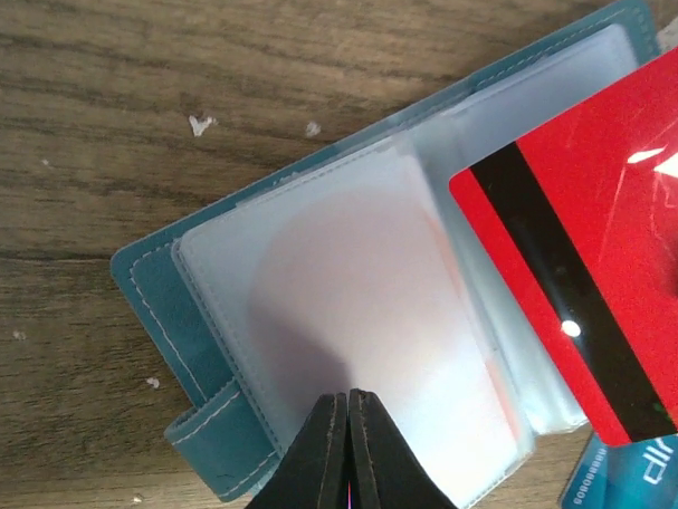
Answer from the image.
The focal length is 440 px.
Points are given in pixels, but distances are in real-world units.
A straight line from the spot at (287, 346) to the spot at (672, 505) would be 16 centimeters long.
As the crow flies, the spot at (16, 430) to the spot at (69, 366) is 2 centimeters.
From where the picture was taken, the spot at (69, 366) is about 10 centimeters away.
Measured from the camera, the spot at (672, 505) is 15 centimeters away.
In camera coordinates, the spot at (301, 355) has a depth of 10 centimeters.
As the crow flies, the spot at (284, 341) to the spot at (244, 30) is 7 centimeters.
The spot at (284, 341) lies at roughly 10 centimeters from the camera.
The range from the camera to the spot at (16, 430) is 10 centimeters.
